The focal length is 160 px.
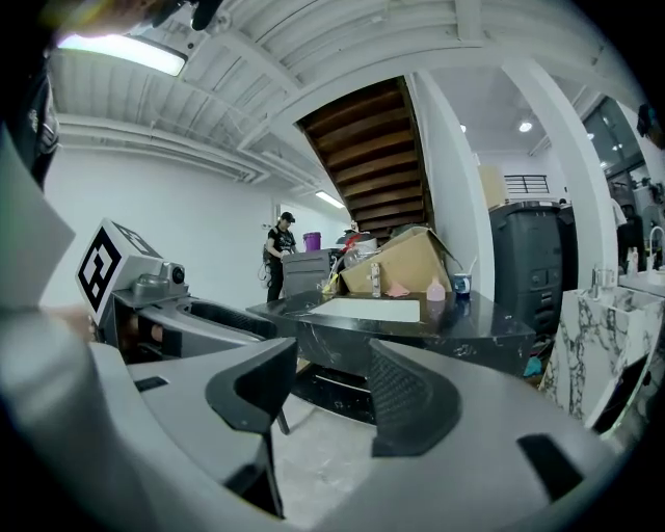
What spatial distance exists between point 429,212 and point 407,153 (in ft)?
3.955

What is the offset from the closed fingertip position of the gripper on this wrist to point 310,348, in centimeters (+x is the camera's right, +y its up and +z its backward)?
(-7.0, -24.5, -38.0)

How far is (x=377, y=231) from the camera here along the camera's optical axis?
3.125 meters

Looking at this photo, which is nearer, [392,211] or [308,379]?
[308,379]

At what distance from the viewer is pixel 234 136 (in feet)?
5.379

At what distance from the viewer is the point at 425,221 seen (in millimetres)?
2531

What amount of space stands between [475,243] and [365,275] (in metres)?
0.744

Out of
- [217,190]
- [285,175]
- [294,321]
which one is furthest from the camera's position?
[285,175]

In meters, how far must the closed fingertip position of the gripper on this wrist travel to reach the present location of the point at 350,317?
0.443

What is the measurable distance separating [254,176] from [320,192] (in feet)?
4.985

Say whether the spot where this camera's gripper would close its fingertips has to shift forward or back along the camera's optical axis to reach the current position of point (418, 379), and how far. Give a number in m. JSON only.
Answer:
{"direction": "back", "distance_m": 0.049}

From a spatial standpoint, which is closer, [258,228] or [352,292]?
[352,292]

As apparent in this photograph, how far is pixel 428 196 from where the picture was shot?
97.42 inches

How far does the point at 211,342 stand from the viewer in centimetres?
7.6

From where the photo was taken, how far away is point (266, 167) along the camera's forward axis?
7.548 feet

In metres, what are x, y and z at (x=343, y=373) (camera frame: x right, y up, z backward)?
(0.063, -0.687, -0.833)

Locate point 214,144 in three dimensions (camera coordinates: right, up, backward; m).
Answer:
(-1.753, 1.715, -1.670)

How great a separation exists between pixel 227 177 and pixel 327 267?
238.9cm

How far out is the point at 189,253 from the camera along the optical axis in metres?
1.665

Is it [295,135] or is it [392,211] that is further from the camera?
[392,211]

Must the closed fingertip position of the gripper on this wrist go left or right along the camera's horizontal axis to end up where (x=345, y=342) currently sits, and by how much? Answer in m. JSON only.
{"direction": "right", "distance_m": 0.043}

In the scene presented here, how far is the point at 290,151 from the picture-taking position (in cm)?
220.5

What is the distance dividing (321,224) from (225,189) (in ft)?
7.791

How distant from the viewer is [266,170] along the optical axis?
2.246 m

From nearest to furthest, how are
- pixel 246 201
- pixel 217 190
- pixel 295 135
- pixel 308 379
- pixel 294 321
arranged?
1. pixel 294 321
2. pixel 308 379
3. pixel 295 135
4. pixel 217 190
5. pixel 246 201

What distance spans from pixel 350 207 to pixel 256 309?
2.416 meters

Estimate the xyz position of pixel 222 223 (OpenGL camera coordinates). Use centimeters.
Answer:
(-167.1, 55.8, -206.5)
